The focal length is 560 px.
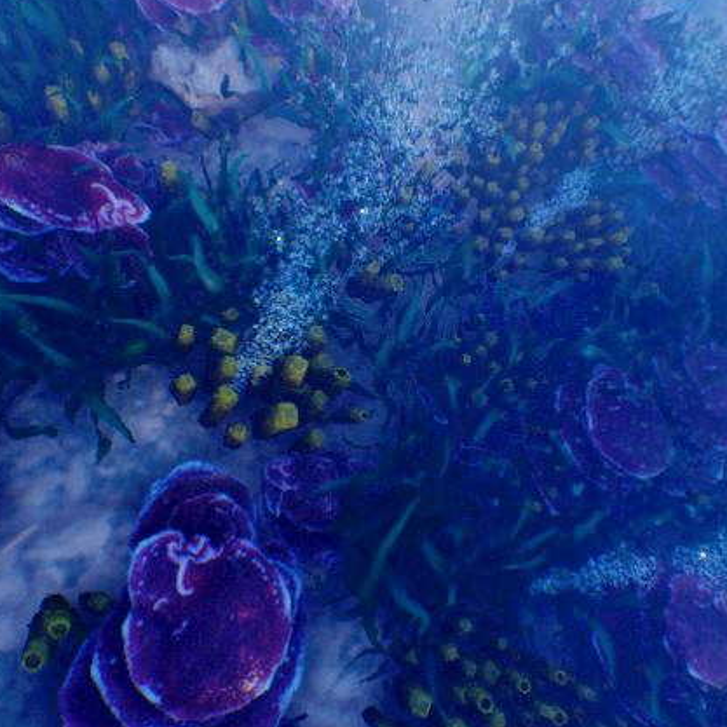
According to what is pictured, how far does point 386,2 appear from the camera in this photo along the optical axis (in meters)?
6.38

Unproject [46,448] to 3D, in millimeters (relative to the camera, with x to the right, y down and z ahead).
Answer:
(-2146, 571, 4028)

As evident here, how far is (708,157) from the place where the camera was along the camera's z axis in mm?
6058

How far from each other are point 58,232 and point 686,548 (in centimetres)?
681

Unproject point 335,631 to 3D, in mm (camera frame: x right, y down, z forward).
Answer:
(-194, 2051, 4416)

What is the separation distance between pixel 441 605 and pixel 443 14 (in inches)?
262

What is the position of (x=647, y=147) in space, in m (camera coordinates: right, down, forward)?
(3.28, -2.49, 6.07)

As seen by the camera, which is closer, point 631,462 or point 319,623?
point 319,623

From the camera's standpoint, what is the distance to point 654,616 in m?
4.92

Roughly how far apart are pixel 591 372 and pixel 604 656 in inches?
101

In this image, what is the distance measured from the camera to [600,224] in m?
5.55

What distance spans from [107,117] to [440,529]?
475 centimetres

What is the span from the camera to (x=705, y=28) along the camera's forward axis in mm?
8956

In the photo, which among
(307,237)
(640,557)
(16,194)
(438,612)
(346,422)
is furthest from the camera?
(640,557)

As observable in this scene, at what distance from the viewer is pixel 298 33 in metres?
5.78

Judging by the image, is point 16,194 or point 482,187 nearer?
point 16,194

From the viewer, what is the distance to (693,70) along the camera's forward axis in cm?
694

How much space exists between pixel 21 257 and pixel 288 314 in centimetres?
200

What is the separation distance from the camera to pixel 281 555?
4325mm

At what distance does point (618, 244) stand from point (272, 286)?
3.36m

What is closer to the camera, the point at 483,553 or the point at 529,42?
the point at 483,553

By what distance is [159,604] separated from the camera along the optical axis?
3.42m

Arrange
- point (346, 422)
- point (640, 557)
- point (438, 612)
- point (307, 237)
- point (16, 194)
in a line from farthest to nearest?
point (640, 557)
point (346, 422)
point (307, 237)
point (438, 612)
point (16, 194)
